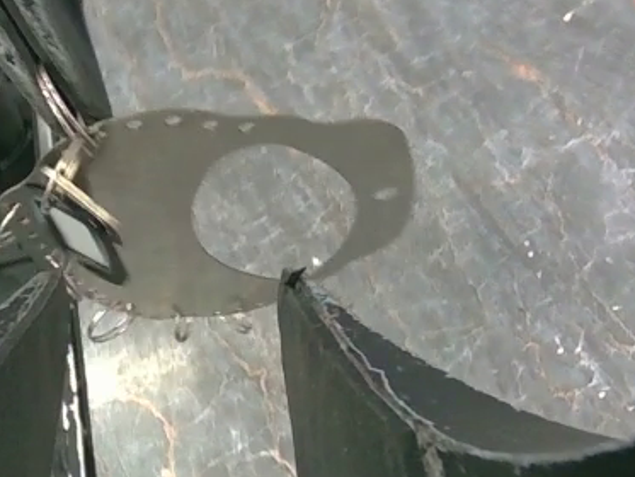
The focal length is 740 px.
* **camera-to-pixel (632, 68) distance (mm):** 537
* **less depth (pixel (196, 36) vs pixel (571, 336)):** pixel (571, 336)
* **pixel (87, 62) depth (mm):** 160
* **sensor-to-pixel (9, 7) distance (mm):** 140
* **pixel (210, 101) z-depth (mm):** 528
* **estimated depth of pixel (497, 28) (mm):** 550
